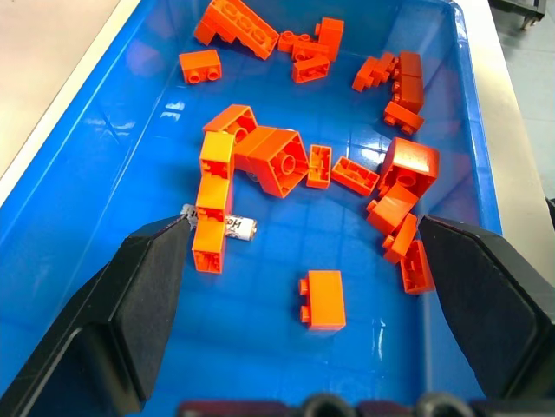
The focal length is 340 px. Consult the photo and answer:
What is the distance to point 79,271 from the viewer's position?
0.631 ft

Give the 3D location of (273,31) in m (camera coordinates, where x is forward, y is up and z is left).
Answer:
(0.292, 0.155, 0.003)

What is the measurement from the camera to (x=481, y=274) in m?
0.072

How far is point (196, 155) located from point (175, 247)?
161 millimetres

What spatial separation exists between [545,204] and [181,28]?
1.037 feet

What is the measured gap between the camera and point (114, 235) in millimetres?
205

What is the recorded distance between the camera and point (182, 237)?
9.4 centimetres

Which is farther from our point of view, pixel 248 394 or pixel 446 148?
pixel 446 148

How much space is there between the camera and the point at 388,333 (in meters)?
0.191

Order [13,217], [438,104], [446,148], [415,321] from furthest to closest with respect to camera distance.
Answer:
[438,104] → [446,148] → [415,321] → [13,217]

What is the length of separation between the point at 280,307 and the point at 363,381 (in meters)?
0.058

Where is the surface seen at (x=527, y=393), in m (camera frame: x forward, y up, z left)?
(0.061, -0.033, -0.046)

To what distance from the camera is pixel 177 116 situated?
254 mm

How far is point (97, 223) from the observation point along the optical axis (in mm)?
207

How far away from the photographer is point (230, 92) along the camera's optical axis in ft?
0.887

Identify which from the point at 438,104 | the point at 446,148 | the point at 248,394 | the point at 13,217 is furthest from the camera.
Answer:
the point at 438,104

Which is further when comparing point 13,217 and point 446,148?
point 446,148

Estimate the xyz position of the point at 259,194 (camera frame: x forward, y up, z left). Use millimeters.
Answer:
(229, 11, 11)

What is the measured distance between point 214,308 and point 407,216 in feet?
0.422

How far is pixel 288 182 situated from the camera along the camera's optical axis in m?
0.220

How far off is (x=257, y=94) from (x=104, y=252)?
16.2 cm

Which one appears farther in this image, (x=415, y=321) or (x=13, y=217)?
(x=415, y=321)

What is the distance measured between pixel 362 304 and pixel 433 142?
0.408 ft
